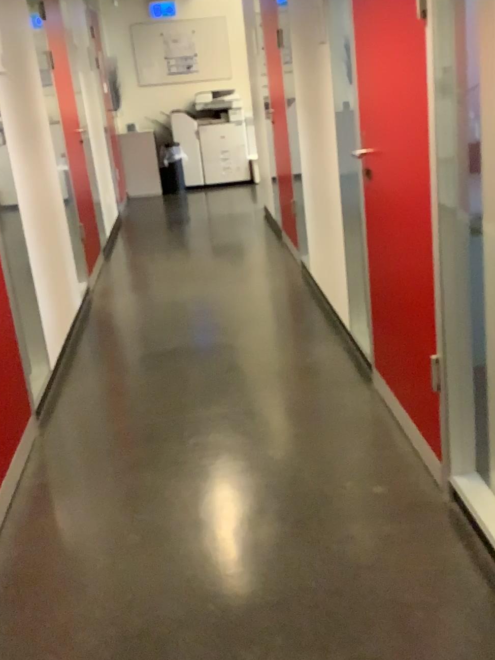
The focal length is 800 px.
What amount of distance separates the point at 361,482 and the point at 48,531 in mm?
1076

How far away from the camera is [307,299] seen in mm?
4964

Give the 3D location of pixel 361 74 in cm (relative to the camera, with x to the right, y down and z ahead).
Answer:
(43, -96, 295)

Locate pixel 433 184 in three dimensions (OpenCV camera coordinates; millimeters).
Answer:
(578, -451, 2445)

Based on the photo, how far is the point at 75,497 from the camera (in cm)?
294

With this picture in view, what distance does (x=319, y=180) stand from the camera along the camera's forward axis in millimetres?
4454

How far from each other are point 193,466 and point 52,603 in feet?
2.70

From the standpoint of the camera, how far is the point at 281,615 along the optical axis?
2203mm

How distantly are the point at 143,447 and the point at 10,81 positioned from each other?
185cm

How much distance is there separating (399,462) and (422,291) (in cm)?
66

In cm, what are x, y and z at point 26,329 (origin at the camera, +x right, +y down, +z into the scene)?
(-96, 0, 353)

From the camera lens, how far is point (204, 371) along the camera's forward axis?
156 inches

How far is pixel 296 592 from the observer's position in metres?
2.29

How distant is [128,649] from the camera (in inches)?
84.1

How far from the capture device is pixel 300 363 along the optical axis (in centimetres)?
393

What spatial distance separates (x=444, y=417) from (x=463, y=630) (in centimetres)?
80

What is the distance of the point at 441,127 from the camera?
232 cm
